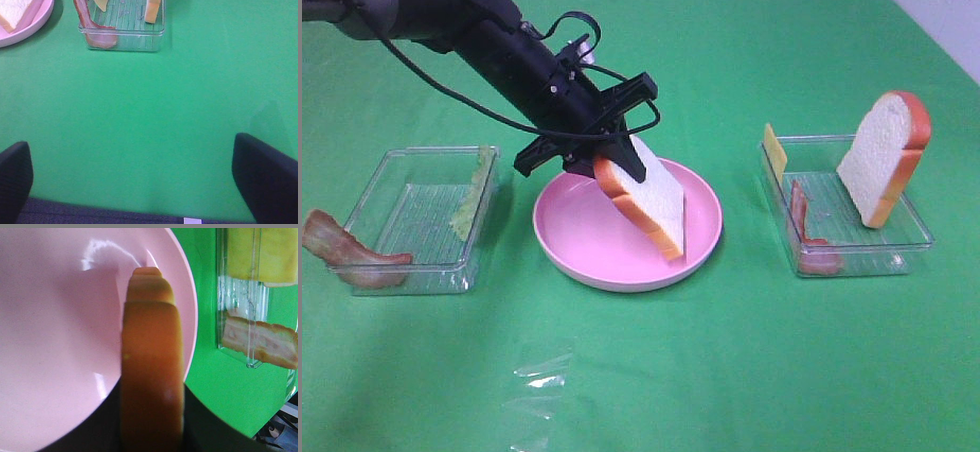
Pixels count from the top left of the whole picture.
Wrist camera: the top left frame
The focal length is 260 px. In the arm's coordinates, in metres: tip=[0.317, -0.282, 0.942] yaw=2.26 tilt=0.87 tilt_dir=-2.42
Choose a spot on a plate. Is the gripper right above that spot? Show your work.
Plate: at (38, 13)
Where the gripper would land: (129, 203)
Offset right in the image ≈ -0.164 m
Offset up in the image ≈ 0.322 m
Image right, in the arm's axes = (cos(yaw), sin(yaw)) = (cos(2.26), sin(2.26)) = (-0.636, 0.772)
Image up, in the arm's axes = (-sin(yaw), cos(yaw)) = (-0.772, -0.636)
Move = offset right × image right + offset up × image up = -0.164 × (-0.636, 0.772) + 0.322 × (-0.772, -0.636) = (-0.144, -0.331) m
Target = tip + move = (0.317, -0.282) + (-0.144, -0.331) = (0.173, -0.613) m
Distance to move = √((-0.144)² + (-0.331)²) = 0.361 m
Lined up (within 0.02 m)? 0.361 ≥ 0.02, so no
